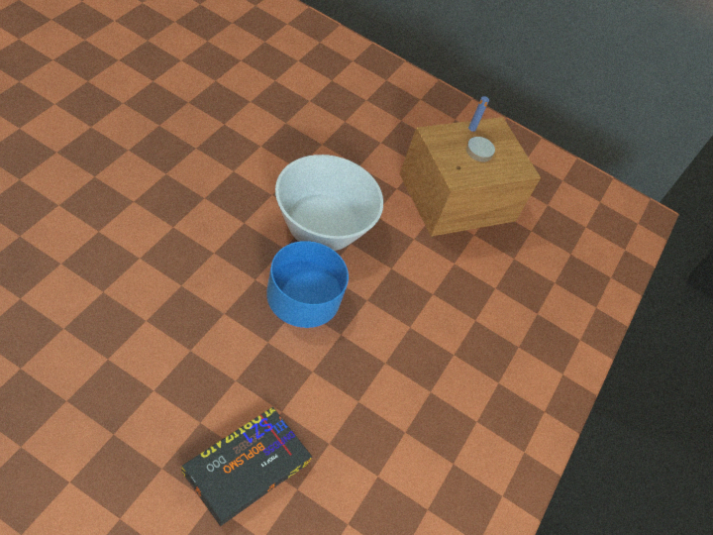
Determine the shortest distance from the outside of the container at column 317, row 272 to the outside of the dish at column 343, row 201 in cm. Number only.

0.5

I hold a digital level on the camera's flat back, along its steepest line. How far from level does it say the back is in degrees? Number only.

38

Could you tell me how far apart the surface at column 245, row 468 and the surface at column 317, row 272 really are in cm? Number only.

18.7

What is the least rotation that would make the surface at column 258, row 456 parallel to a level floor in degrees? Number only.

0

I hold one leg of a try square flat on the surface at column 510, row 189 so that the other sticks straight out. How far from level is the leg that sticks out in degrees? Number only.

0

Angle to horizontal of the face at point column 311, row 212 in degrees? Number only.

0

